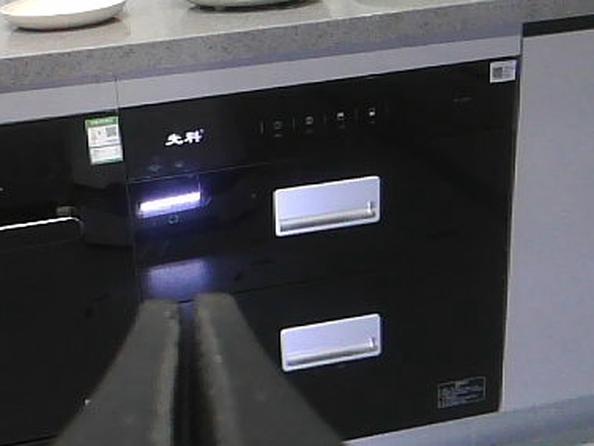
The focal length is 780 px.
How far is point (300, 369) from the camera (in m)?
1.28
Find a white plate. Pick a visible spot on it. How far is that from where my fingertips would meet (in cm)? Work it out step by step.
Where the fingertips would meet: pixel (185, 350), depth ≈ 12.0 cm
White plate: pixel (85, 13), depth ≈ 113.4 cm
Ahead = object depth - fingertip depth = 113.4 - 12.0 = 101.4 cm
Right of the fingertips ≈ -14.1 cm
Down from the fingertips ≈ -23.5 cm
Total distance = sqrt(ahead^2 + right^2 + down^2) = sqrt(101.4^2 + (-14.1)^2 + (-23.5)^2) = 105.0 cm
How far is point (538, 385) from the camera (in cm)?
138.0
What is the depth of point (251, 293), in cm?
120.7
